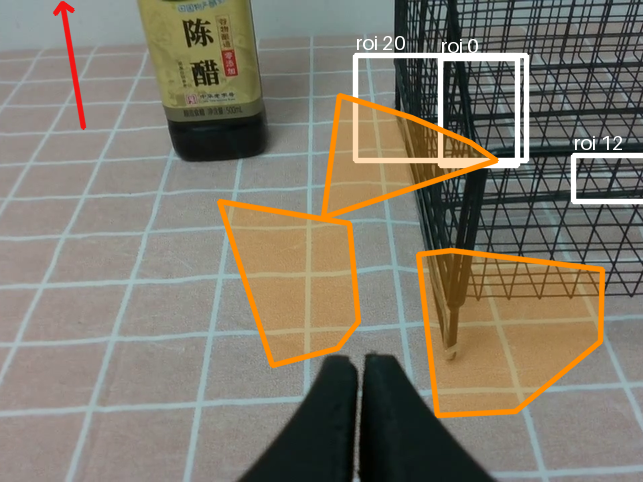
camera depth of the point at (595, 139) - 405 mm
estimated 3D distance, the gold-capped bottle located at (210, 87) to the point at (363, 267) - 145 mm
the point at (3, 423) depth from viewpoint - 245 mm
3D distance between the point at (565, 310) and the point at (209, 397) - 168 mm
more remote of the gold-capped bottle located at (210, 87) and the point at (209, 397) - The gold-capped bottle located at (210, 87)
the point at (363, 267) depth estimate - 311 mm
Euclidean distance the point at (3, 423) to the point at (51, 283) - 82 mm
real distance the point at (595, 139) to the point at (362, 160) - 161 mm
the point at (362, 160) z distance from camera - 391 mm
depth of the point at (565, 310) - 282 mm
